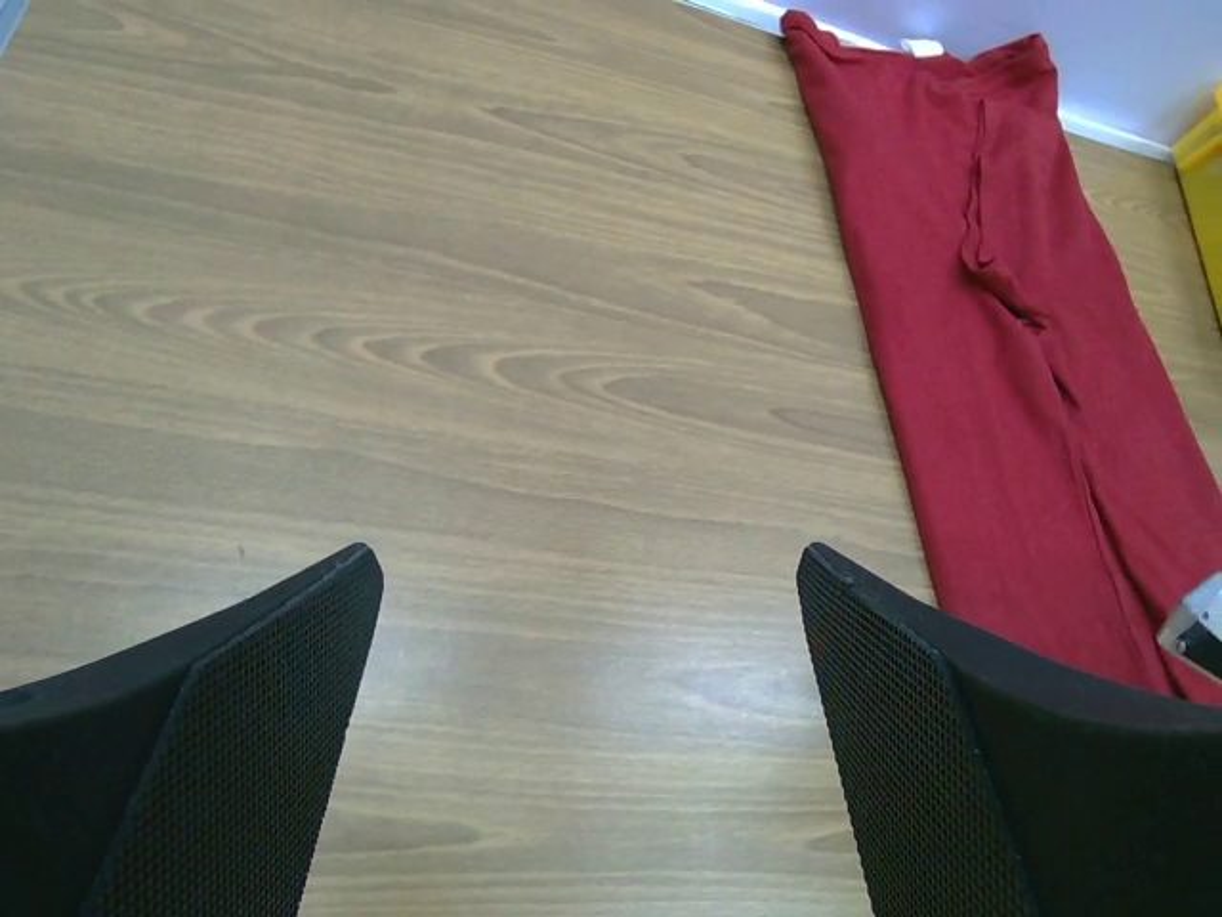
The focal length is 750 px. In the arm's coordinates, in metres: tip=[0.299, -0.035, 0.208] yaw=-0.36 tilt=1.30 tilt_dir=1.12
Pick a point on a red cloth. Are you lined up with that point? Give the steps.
Red cloth: pixel (1066, 501)
Going straight down, the gripper lands at: (472, 686)
Offset right in the image: about 0.342 m
Offset up in the image: about 0.115 m
Image right, in the arm's axes = (cos(yaw), sin(yaw)) = (cos(-0.36), sin(-0.36)) = (0.936, -0.352)
Image up, in the arm's axes = (-sin(yaw), cos(yaw)) = (0.352, 0.936)
Move = offset right * image right + offset up * image up = 0.342 * (0.936, -0.352) + 0.115 * (0.352, 0.936) = (0.361, -0.013) m
New position = tip + move = (0.299, -0.035) + (0.361, -0.013) = (0.660, -0.048) m
Distance to move = sqrt(0.361^2 + (-0.013)^2) = 0.361 m
Lined up (within 0.02 m)? 0.361 >= 0.02, so no
